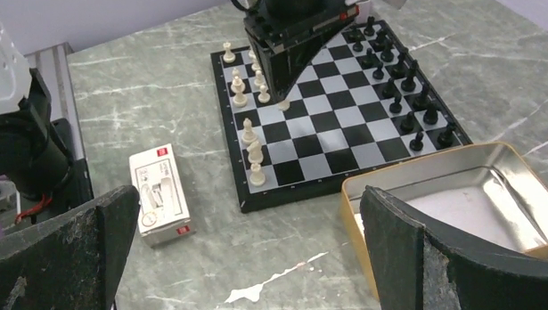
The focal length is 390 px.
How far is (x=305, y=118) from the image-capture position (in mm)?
498

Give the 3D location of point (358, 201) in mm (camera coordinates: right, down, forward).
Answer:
(92, 51, 426)

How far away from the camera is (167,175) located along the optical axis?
433 mm

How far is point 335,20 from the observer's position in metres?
0.362

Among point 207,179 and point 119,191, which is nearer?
point 119,191

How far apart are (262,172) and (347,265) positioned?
136mm

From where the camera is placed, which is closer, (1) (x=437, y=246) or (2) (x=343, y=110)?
(1) (x=437, y=246)

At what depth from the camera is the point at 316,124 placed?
1.612 feet

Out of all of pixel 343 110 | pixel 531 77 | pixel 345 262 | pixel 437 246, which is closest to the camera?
pixel 437 246

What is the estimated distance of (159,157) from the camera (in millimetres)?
452

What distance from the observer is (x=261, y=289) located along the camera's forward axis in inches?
15.23

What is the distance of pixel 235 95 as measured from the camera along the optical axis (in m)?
0.529

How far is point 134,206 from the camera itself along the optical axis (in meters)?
0.145

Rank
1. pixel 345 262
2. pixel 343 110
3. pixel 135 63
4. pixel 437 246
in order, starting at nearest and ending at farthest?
pixel 437 246, pixel 345 262, pixel 343 110, pixel 135 63

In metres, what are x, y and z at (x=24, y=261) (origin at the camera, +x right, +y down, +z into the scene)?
(-0.052, 0.022, 0.079)

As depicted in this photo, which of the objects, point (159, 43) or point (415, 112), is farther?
point (159, 43)

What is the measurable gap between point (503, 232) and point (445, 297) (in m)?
0.384

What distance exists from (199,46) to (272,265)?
39.3 cm

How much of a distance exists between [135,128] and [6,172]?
17.3 centimetres

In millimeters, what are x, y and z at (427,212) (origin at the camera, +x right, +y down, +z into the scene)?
(165, 62, 424)

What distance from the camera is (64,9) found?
61.9cm

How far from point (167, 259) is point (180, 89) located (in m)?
0.266

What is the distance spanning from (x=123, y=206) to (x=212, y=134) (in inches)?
15.15
